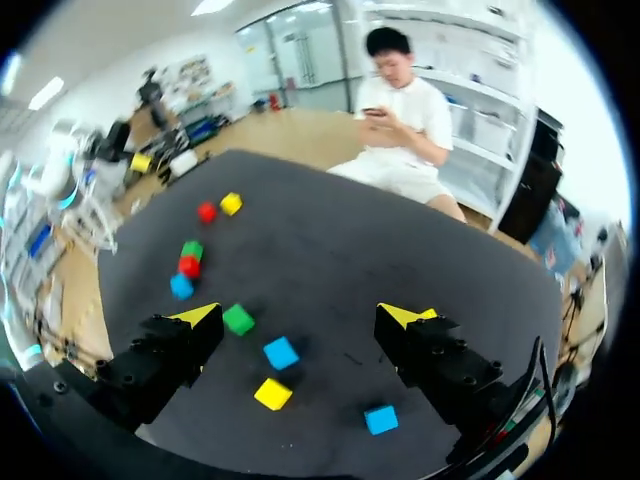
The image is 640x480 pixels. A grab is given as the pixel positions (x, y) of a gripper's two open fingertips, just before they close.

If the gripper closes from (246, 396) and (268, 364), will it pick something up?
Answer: No

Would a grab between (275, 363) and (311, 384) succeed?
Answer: No

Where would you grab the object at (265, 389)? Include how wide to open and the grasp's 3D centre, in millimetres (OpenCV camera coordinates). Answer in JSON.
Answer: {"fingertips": [[260, 382], [294, 406]], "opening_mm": 54, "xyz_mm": [-36, 200, 202]}

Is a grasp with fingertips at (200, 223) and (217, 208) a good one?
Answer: Yes

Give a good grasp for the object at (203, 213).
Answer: [[198, 220], [217, 209]]

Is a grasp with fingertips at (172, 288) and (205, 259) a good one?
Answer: Yes

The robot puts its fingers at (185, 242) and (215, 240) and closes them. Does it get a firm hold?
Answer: No

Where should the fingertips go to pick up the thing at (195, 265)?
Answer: [[169, 288], [203, 286]]

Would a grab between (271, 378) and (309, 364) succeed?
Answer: No

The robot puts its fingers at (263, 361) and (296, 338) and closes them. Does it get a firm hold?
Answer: Yes

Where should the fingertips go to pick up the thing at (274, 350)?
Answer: [[266, 365], [301, 346]]

